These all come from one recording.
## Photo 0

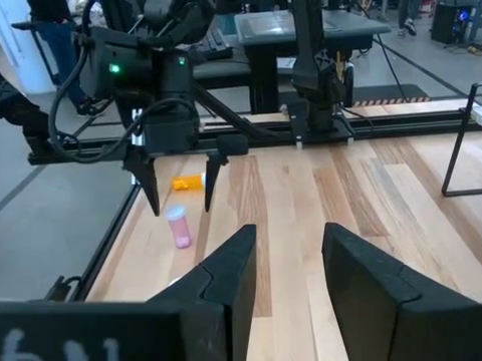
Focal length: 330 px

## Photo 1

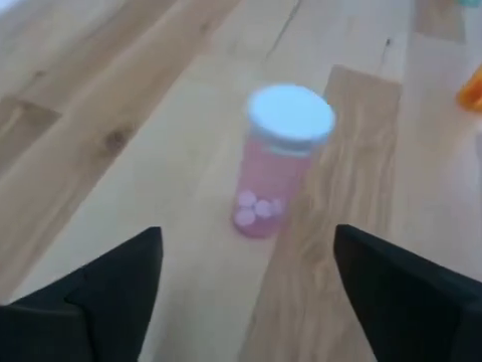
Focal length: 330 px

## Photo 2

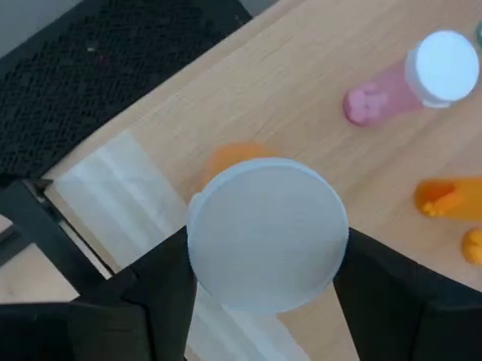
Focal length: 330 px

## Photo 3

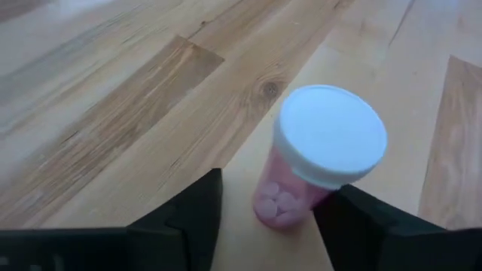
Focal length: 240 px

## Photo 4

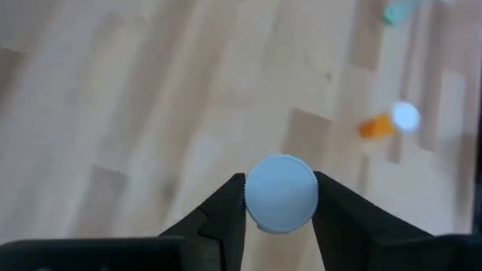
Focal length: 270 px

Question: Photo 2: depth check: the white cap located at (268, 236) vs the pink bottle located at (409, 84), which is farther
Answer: The pink bottle.

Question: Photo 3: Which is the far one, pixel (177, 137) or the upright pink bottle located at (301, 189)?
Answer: Pixel (177, 137).

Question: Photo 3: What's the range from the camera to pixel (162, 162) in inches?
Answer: 4.5 inches.

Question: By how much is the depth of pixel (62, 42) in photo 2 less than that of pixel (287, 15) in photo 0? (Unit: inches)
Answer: 31.3 inches.

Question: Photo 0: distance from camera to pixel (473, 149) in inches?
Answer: 23.8 inches.

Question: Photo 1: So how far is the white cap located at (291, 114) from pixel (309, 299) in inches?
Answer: 2.9 inches.

